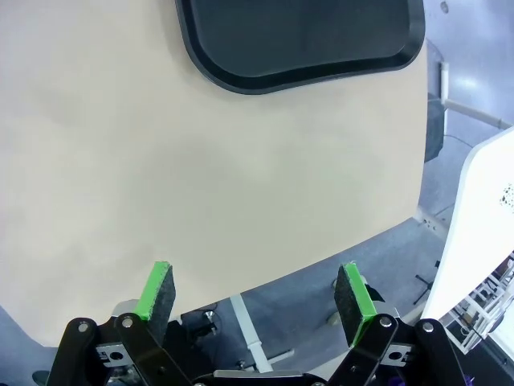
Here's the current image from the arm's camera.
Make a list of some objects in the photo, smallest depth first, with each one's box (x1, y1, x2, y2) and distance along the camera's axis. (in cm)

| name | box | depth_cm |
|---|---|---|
| black plastic tray | [176, 0, 425, 94] | 22.1 |
| white table | [0, 0, 426, 345] | 23.3 |
| white table | [422, 127, 514, 319] | 60.1 |

